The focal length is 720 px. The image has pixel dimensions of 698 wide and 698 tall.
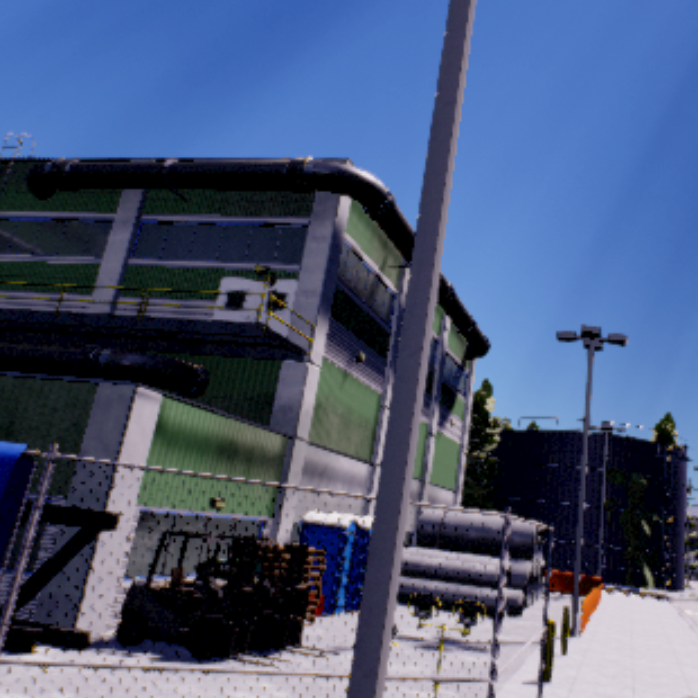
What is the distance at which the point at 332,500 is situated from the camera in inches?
1078

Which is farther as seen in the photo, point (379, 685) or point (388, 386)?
point (388, 386)

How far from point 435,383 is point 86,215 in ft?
62.5

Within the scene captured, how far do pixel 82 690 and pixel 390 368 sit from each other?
68.8 ft

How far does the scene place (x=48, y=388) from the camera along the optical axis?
17574mm

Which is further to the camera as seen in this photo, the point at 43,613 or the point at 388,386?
the point at 388,386

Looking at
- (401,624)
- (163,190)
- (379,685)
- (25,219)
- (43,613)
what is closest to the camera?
(379,685)

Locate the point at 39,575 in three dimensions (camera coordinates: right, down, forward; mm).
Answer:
(-5903, 4367, 15780)

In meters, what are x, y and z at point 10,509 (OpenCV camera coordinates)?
(-2.74, 1.30, 6.67)

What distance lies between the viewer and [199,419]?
62.9ft

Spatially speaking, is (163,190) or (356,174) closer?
(356,174)

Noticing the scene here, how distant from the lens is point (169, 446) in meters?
18.2

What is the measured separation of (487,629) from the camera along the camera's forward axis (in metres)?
23.7

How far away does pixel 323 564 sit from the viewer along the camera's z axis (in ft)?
70.1

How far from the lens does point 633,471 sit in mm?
59880

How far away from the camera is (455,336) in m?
43.1

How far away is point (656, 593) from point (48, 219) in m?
46.6

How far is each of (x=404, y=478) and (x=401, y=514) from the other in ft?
0.75

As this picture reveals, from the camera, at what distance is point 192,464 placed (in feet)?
62.6

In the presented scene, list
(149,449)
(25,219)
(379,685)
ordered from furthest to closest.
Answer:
(25,219), (149,449), (379,685)

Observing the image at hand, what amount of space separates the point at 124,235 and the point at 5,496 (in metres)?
22.8

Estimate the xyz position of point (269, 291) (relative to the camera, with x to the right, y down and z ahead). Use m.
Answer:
(-2.57, -2.08, 25.62)

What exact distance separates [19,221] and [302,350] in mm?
14145
